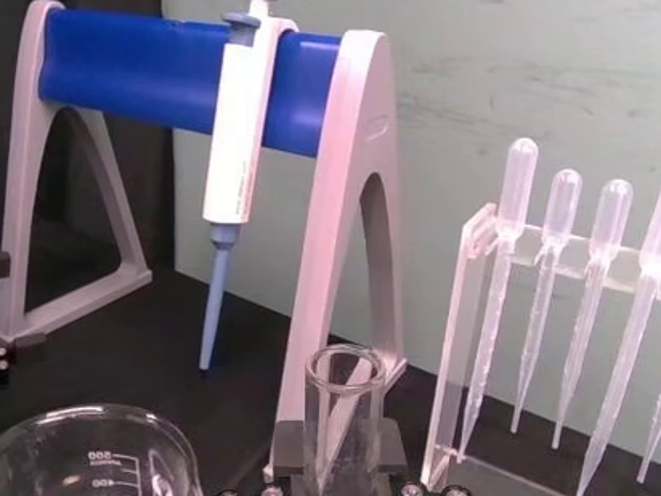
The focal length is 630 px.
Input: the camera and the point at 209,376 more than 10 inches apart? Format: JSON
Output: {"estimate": true}
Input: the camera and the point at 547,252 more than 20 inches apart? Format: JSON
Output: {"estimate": false}
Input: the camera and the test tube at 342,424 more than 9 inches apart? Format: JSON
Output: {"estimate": false}
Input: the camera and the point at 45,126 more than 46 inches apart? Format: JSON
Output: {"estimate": false}
